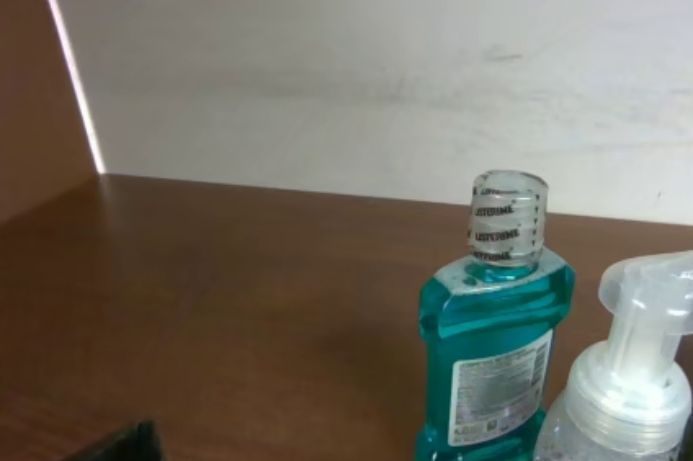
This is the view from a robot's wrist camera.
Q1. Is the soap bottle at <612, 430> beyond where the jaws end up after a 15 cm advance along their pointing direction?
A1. no

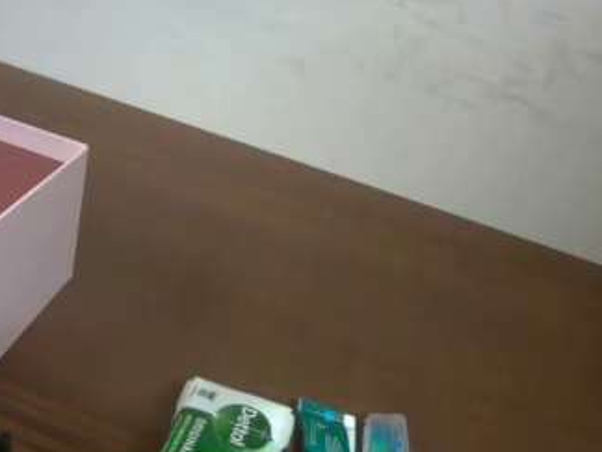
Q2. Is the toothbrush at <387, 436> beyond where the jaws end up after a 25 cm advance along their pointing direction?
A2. no

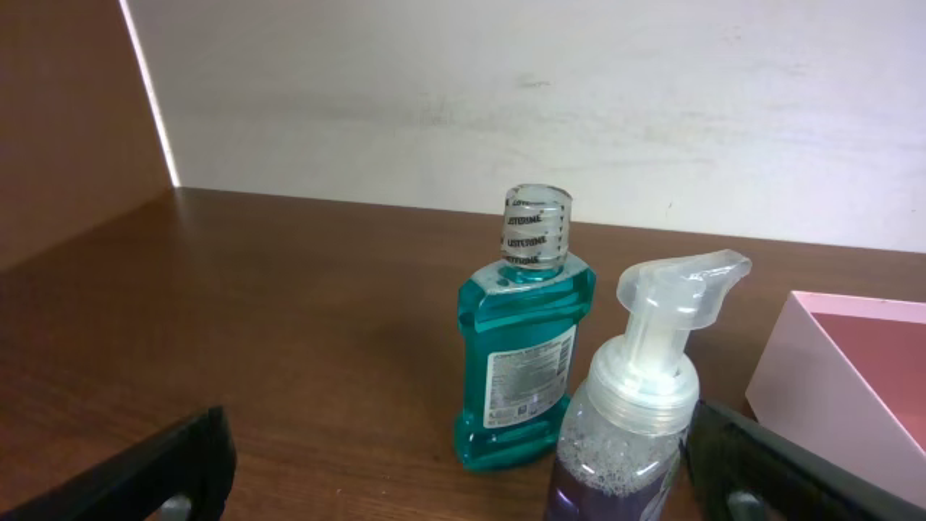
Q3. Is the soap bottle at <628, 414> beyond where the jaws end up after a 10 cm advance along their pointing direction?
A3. no

